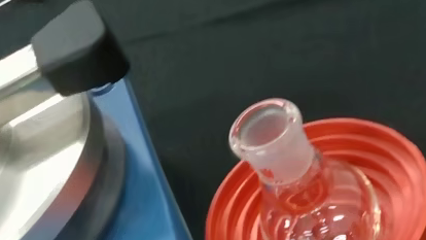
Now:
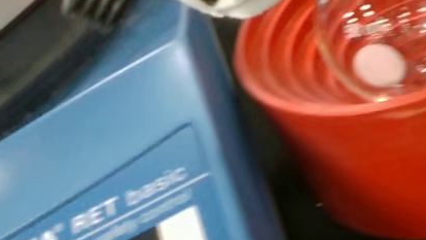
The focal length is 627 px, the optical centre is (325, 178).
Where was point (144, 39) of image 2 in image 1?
out of view
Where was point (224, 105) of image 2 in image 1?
out of view
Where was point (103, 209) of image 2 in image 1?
out of view
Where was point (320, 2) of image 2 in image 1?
[267, 215]
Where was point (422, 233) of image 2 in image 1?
out of view
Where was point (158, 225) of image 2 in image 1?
out of view
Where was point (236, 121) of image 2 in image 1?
out of view
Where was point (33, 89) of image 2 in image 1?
out of view
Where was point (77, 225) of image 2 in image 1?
out of view
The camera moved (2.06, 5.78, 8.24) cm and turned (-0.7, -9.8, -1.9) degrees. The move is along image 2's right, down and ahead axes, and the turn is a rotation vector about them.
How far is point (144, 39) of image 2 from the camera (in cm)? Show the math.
In image 1: out of view, so can't triangulate
Depth by eye ≈ 17.3 cm
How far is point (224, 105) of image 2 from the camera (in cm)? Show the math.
In image 1: out of view, so can't triangulate
Depth by eye ≈ 15.5 cm
